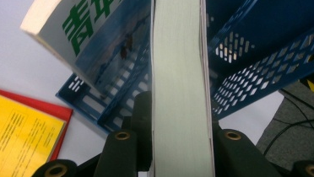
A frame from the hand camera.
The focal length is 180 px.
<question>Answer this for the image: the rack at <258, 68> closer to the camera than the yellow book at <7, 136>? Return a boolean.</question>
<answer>true</answer>
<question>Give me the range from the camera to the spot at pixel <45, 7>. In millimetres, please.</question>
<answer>148 millimetres</answer>
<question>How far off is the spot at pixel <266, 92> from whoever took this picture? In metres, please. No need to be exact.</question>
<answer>0.22 metres</answer>
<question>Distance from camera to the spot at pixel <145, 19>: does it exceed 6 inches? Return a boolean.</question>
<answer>true</answer>
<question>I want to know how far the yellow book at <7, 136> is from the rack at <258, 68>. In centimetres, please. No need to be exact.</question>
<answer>46 centimetres</answer>
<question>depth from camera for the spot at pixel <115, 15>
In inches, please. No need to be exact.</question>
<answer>10 inches</answer>
